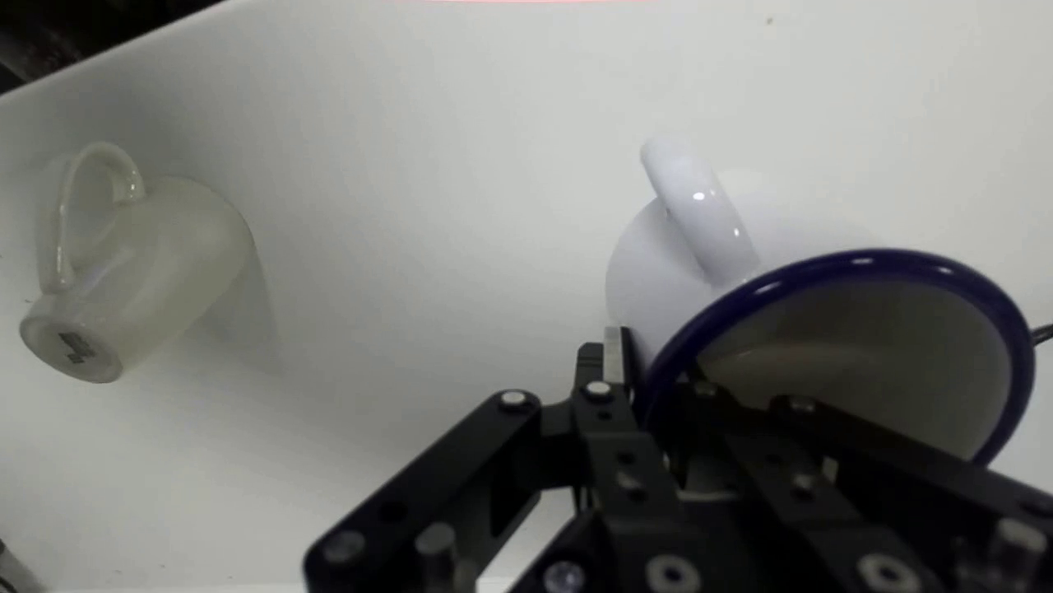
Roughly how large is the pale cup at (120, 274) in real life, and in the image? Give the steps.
Actual size ≈ 11.2 cm
Opposite edges: (60, 371), (181, 178)
Size in the image = √((181 − 60)² + (371 − 178)²) = 228 px
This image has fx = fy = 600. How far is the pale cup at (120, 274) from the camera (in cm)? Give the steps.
Distance = focal length × actual size ÷ size in the image = 600 × 11.2 ÷ 228 = 29.5 cm
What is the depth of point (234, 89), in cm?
29.2
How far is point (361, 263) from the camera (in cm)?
35.5
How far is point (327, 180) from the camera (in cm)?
32.0
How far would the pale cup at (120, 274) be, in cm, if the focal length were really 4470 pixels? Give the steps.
Distance = focal length × actual size ÷ size in the image = 4470 × 11.2 ÷ 228 = 219.6 cm
